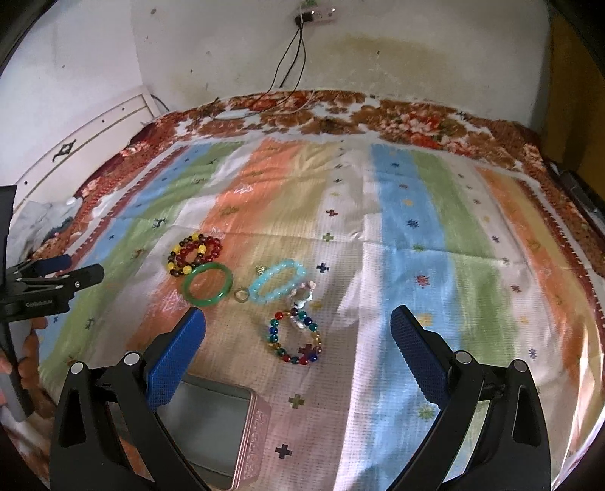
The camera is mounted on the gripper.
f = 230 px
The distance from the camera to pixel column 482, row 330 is 223 millimetres.
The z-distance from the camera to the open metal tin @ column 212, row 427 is 123 millimetres.
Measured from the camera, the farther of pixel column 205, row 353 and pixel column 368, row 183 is pixel column 368, row 183.
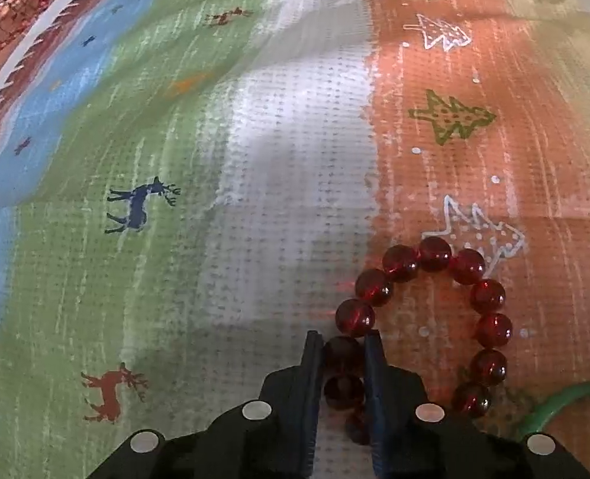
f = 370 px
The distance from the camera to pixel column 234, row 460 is 61 millimetres.
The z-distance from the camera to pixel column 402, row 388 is 85 millimetres.
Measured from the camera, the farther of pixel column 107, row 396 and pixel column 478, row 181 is pixel column 478, row 181.
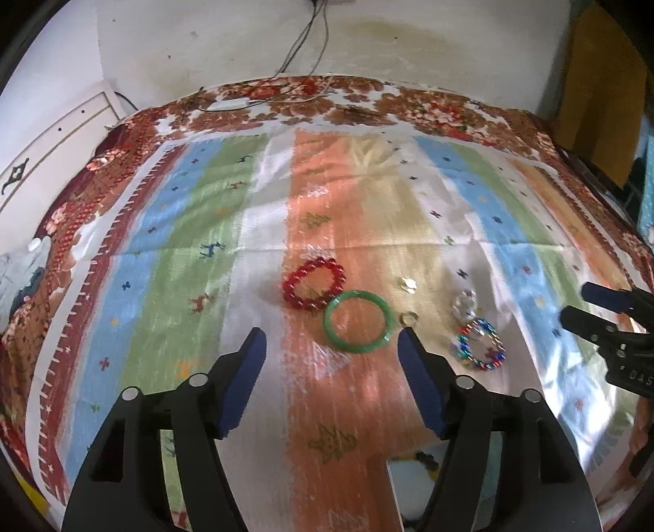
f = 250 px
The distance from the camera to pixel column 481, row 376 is 220 millimetres.
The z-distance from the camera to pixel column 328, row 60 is 696 millimetres.
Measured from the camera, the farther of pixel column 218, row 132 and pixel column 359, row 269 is pixel column 218, row 132.
